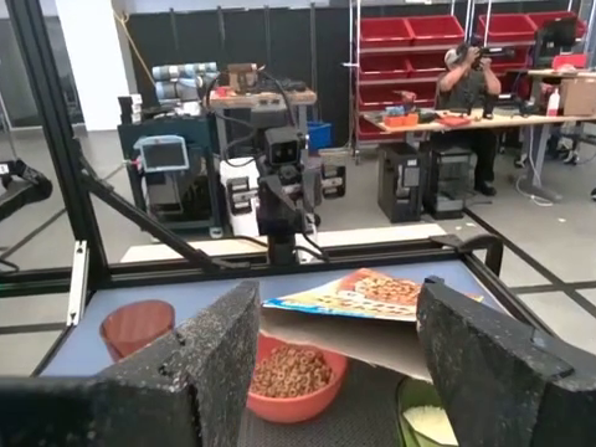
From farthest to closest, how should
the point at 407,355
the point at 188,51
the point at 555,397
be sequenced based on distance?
1. the point at 188,51
2. the point at 407,355
3. the point at 555,397

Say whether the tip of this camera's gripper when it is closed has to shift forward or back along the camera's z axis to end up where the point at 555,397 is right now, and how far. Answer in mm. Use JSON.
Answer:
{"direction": "back", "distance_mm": 54}

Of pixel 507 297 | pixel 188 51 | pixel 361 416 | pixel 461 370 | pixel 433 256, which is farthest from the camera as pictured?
pixel 188 51

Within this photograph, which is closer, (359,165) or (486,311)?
(486,311)

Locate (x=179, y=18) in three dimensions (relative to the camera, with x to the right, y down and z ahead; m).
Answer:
(-1.193, -2.067, 4.000)

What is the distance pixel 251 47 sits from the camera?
13.397ft

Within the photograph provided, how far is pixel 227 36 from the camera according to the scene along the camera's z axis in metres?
4.051

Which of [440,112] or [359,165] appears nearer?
[440,112]

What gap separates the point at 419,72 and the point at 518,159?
137.4 centimetres

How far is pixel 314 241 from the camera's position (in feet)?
2.758

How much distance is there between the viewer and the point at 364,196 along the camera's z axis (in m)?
3.426

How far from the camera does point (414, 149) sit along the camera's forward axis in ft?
9.596

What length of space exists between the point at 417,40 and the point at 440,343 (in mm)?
4212

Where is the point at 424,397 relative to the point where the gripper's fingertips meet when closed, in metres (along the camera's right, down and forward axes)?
(0.113, 0.152, 0.279)

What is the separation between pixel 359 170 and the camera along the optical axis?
13.505ft

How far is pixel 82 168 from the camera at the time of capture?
68.5 cm

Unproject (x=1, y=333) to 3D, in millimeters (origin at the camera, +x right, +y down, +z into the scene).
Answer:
(-1537, 571, 2043)

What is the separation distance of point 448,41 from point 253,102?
230.9 centimetres

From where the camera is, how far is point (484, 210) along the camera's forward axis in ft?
10.004

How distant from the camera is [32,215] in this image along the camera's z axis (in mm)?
3440

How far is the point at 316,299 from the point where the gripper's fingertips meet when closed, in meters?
0.373

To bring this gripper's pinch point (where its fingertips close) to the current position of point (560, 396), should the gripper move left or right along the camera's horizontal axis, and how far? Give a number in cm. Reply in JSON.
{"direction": "right", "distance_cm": 2.6}

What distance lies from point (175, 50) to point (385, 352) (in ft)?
14.399

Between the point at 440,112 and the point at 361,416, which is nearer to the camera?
the point at 361,416

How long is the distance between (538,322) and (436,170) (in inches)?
96.61

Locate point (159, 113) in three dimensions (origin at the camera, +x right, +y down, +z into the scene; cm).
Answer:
(-94.0, -74.6, 270.7)

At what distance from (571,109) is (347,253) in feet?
9.670
